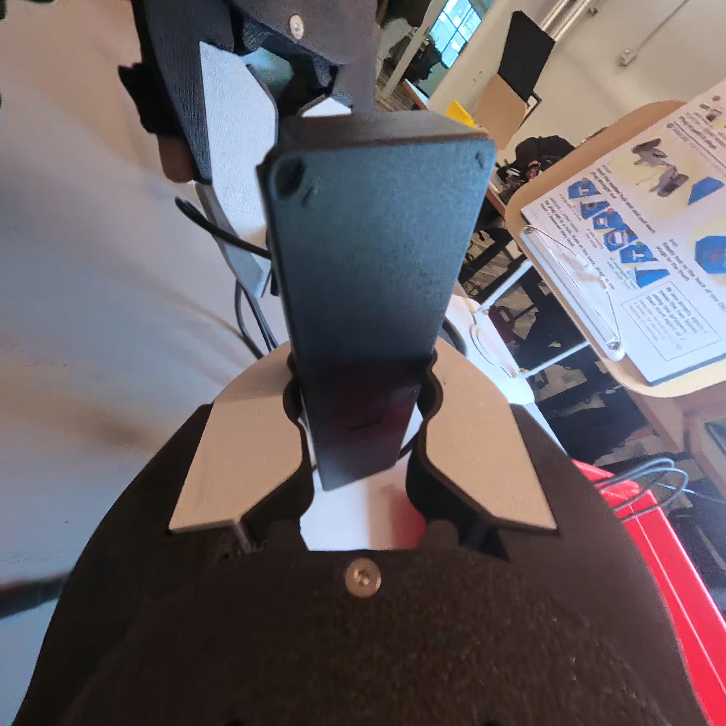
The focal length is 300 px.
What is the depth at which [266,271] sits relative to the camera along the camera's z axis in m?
0.149

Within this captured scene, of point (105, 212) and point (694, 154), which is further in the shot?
point (694, 154)

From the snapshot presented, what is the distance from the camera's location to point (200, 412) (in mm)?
88

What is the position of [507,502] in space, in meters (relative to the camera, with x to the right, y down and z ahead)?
(0.031, 0.030, 0.065)

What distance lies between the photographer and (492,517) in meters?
0.062

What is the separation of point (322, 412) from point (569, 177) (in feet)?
1.692

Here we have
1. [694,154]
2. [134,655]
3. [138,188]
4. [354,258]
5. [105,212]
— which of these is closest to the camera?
[134,655]

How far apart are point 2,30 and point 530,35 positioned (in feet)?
6.668

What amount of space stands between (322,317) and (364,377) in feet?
0.098

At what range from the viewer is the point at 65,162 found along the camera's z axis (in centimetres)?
24.2

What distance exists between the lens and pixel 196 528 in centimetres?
6.0

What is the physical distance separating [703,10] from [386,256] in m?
5.538

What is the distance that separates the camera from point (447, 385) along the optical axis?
98 mm

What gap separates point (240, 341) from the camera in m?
0.253

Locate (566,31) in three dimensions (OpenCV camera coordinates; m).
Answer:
(2.474, -4.022, 3.701)

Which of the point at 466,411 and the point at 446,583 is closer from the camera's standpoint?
the point at 446,583

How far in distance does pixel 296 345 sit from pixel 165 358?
17.2 cm

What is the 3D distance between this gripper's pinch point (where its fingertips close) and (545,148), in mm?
2501

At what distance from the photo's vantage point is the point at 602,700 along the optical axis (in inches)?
1.50

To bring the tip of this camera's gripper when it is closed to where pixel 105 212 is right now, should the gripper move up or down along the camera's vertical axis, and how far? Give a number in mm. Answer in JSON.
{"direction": "up", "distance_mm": 110}

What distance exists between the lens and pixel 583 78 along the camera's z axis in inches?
142.81

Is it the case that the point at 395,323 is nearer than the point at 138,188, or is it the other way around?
the point at 395,323

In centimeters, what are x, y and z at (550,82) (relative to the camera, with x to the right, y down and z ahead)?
(237.4, -355.1, 385.2)

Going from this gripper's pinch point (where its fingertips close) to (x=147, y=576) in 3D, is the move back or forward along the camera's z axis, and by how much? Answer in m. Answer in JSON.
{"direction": "back", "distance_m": 0.091}

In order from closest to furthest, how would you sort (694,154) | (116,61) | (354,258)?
1. (354,258)
2. (116,61)
3. (694,154)

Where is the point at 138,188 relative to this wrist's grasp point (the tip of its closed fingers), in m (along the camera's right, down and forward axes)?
(-0.199, -0.147, 0.126)

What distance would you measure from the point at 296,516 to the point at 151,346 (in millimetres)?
192
